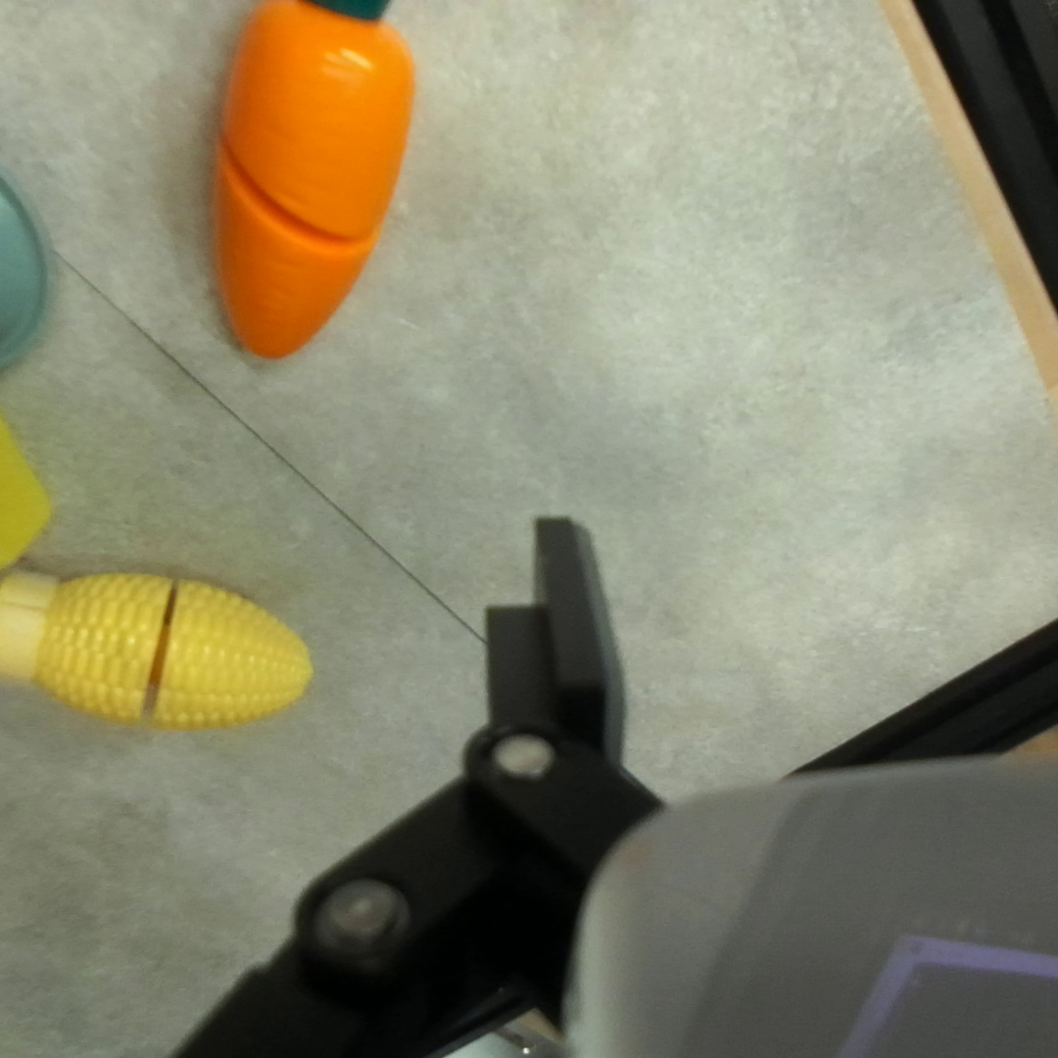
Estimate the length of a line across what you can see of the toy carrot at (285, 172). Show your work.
Real size ≈ 3.2 cm
Endpoints: (218, 163), (392, 188)
Apparent size = √((392 - 218)² + (188 - 163)²) = 176 px
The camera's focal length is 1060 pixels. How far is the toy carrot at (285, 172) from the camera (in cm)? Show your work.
Depth = focal length × real size / apparent size = 1060 × 3.2 / 176 = 19.3 cm
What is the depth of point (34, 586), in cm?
25.0
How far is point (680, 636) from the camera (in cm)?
31.0
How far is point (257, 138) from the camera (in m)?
0.189
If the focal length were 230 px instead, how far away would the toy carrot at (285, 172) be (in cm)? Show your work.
Depth = focal length × real size / apparent size = 230 × 3.2 / 176 = 4.2 cm
